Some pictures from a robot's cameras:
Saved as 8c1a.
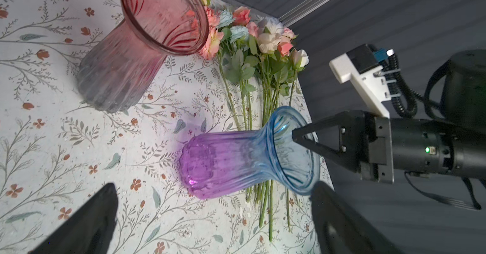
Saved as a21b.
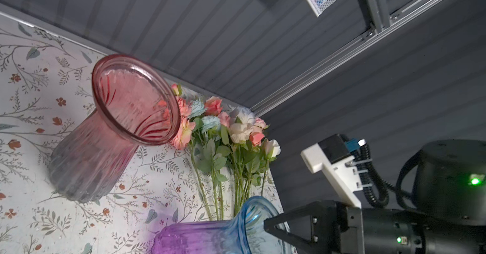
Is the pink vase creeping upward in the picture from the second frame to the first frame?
yes
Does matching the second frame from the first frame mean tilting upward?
yes
